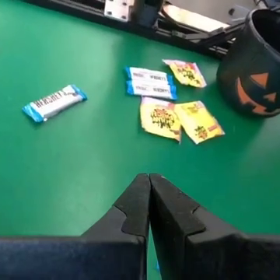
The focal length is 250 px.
Please tell me how long the white-blue packet at (x=54, y=102) is. I need it in centimetres. Digits only.
=> 9.0
What's the camera's distance to the black bucket at (x=270, y=69)? I need it in centimetres. Digits only.
=> 38.2
From the white-blue packet at (x=54, y=102), how far is the black bucket at (x=270, y=69)? I need it in centimetres. Digits only.
=> 32.7
